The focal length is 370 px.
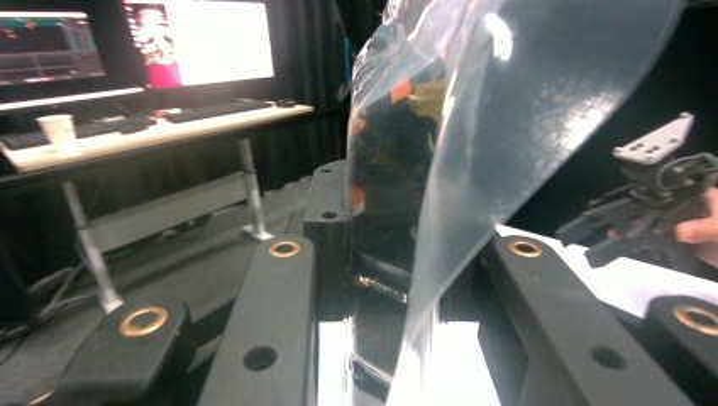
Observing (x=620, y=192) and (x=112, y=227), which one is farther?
(x=112, y=227)

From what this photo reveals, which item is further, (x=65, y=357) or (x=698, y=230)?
(x=65, y=357)

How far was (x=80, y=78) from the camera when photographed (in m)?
1.30

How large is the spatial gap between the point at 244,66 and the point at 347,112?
1.998 ft

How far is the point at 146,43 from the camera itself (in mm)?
1410

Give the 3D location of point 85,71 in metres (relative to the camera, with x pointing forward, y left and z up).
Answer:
(1.304, 0.975, 0.469)

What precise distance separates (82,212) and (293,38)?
1576 mm

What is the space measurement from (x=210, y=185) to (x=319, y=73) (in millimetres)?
1179

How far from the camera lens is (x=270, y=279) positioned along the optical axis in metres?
0.07

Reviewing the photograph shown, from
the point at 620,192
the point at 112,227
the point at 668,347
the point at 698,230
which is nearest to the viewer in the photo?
the point at 668,347

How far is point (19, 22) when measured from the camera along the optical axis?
1151 mm

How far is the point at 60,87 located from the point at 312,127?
61.22 inches

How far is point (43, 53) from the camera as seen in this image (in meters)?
1.21

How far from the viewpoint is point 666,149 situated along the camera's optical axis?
37.3 centimetres

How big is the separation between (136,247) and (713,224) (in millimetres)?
2200

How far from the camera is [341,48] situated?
2.58 meters

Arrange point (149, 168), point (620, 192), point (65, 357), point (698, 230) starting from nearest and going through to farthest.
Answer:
1. point (698, 230)
2. point (620, 192)
3. point (65, 357)
4. point (149, 168)

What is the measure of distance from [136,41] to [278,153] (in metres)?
1.20

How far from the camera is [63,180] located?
0.89 meters

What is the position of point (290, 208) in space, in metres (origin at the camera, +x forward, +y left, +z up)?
(2.307, 0.419, -0.042)

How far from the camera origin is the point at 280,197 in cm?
249.7

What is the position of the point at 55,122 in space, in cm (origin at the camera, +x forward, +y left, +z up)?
(101.5, 84.4, 22.3)

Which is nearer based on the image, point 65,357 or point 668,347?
point 668,347
